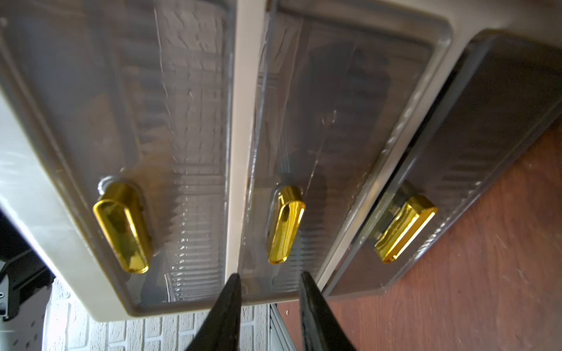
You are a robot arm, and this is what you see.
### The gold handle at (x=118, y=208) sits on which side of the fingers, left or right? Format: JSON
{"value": "left"}

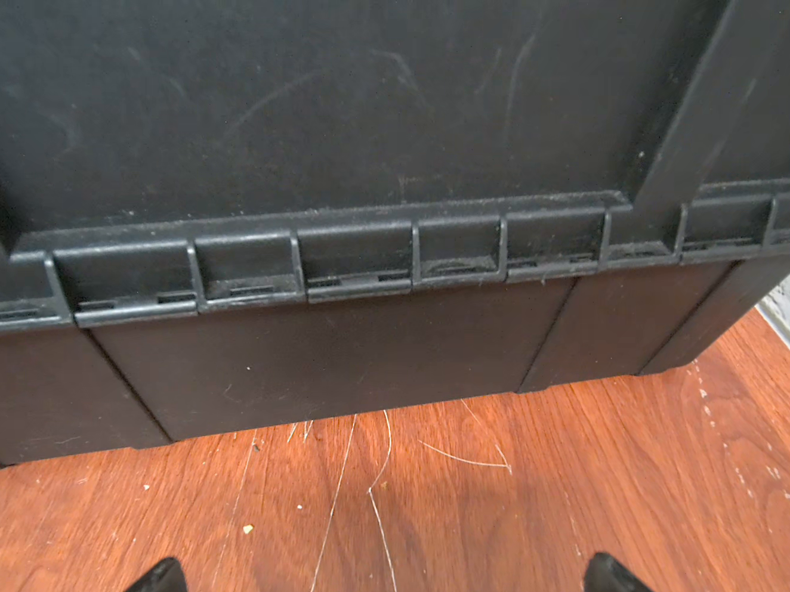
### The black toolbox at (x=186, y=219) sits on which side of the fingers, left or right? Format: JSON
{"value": "left"}

